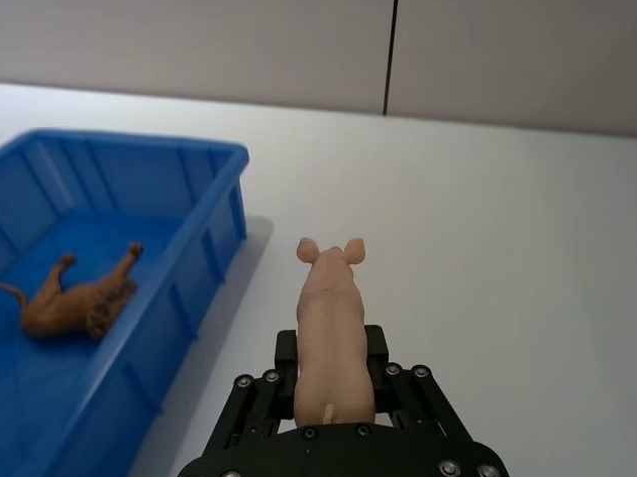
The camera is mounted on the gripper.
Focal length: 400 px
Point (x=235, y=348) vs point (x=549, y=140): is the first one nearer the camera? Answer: yep
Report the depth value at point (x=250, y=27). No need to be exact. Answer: Roughly 458 mm from the viewpoint.
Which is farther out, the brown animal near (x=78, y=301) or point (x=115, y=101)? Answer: Point (x=115, y=101) is further away.
